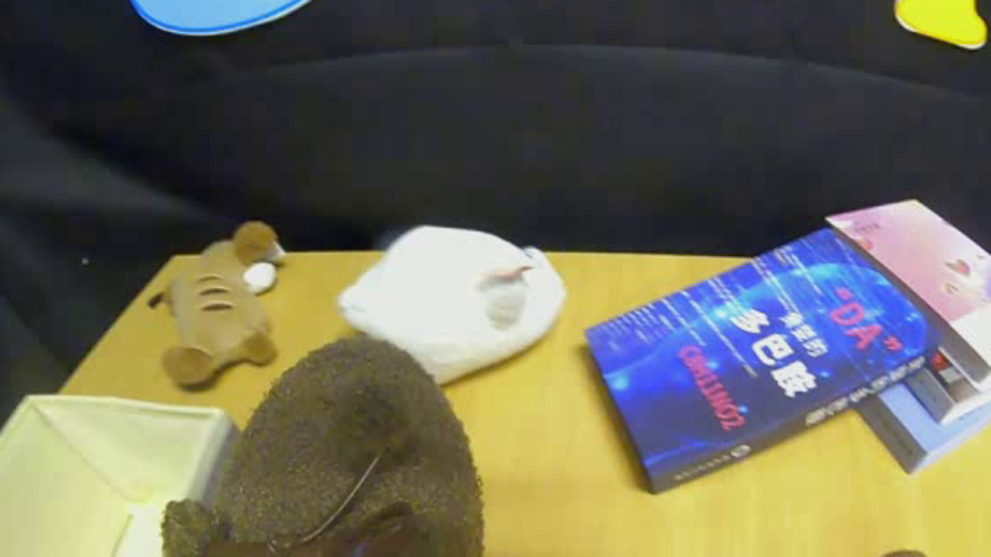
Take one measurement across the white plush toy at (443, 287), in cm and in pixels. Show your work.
Physical size ≈ 15.4 cm
Endpoints: (385, 250), (532, 344)
Size in pixels = √((532 - 385)² + (344 - 250)²) = 174 px
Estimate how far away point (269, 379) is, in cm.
57.1
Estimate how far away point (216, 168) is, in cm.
72.1
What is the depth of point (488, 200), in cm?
69.5
